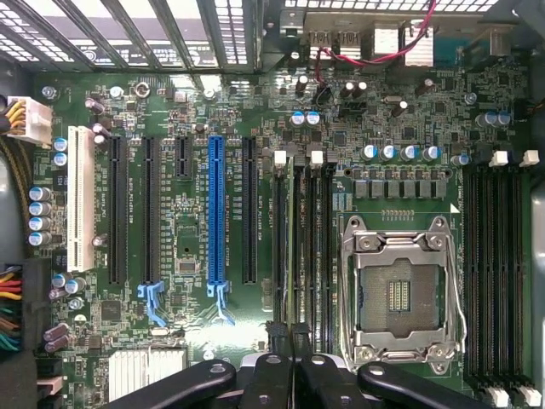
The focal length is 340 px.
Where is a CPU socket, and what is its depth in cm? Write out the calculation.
Pixel: (400, 307)
Edges: (401, 362), (403, 231)
Span in the image = √((403 − 401)² + (362 − 231)²) = 131 px
True span ≈ 8.4 cm
Depth = focal length × true span / span in the image = 340 × 8.4 / 131 = 21.8 cm
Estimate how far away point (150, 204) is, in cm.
20.9
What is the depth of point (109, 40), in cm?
17.6
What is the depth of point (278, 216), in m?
0.21
